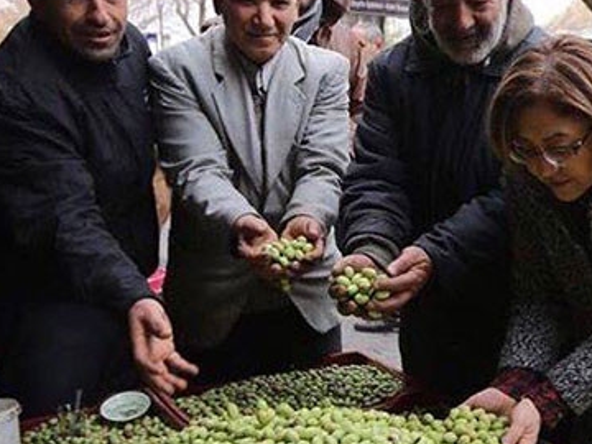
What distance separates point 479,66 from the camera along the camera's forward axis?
7.83 ft

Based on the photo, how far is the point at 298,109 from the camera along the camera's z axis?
8.87ft

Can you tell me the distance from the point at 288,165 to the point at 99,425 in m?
0.89

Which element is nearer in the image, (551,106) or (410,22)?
(551,106)

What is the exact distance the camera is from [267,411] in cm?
196

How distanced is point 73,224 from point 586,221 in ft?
3.99

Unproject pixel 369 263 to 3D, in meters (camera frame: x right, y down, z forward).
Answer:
(0.18, 0.11, 2.33)

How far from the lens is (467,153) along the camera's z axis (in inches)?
95.3

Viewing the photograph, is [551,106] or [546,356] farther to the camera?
[546,356]

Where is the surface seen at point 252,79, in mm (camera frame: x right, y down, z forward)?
(-123, -405, 2680)

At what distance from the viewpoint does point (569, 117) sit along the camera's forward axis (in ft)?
5.94

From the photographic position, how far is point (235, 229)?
248cm

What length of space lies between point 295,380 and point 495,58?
3.42ft

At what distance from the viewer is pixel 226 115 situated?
8.71 ft

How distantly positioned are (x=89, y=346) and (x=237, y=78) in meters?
0.85

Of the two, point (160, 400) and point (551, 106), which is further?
point (160, 400)

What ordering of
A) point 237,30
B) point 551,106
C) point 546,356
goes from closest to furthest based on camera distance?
point 551,106, point 546,356, point 237,30

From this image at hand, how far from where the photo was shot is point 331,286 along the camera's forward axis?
7.41ft

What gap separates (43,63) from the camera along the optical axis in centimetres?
246

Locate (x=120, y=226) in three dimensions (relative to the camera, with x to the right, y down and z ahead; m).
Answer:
(-0.48, 0.01, 2.59)

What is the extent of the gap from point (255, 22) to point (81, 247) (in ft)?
2.56

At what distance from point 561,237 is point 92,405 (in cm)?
135

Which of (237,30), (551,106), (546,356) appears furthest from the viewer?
(237,30)
